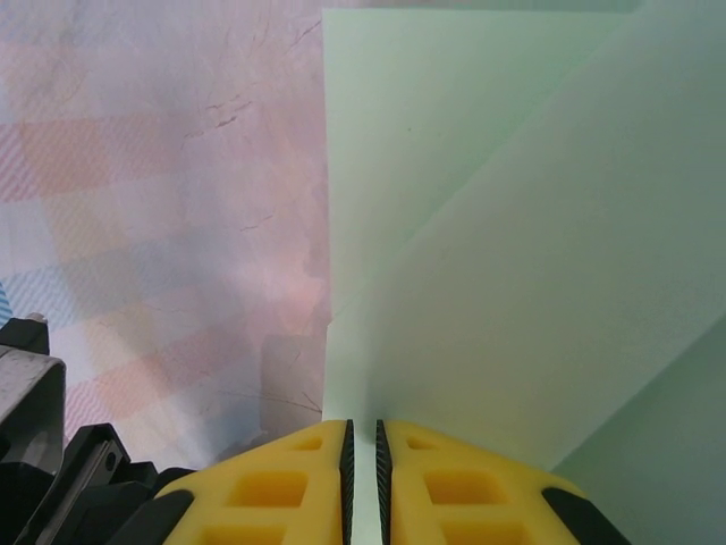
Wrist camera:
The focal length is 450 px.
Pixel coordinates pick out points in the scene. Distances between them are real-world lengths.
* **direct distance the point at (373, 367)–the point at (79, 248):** 209 mm
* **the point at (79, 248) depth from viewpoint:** 238 mm
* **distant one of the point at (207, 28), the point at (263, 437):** the point at (263, 437)
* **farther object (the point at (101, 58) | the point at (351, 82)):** the point at (101, 58)
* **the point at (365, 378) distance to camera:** 103 mm
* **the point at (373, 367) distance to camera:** 100 mm
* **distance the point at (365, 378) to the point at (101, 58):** 139 mm
